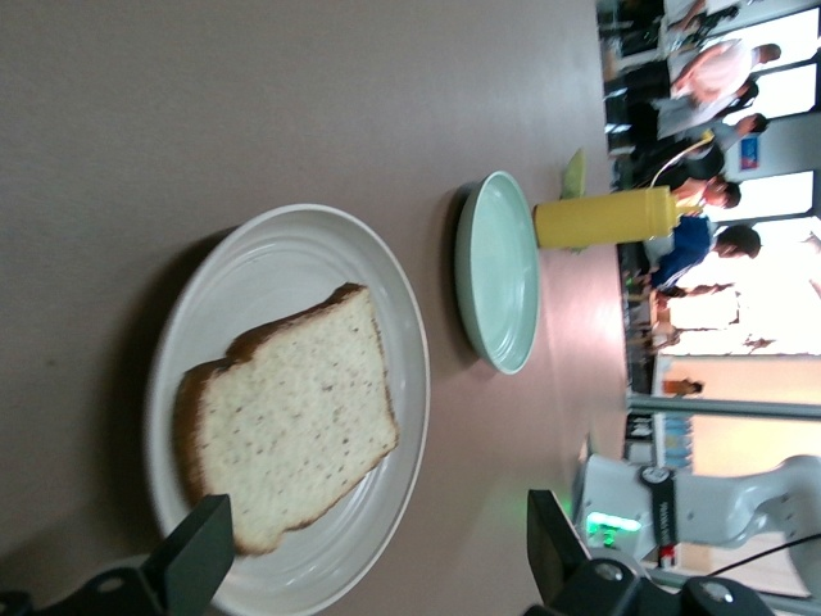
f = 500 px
To point the jaws dead-on at the toast slice, how much should they move horizontally and vertically in the gripper's own frame? Reply in plain English.
Needs 54 mm left and 2 mm up to point at the toast slice.

fingertips to the toast slice, forward component along the tool axis only? Reply in plain English.
79 mm from the fingertips.

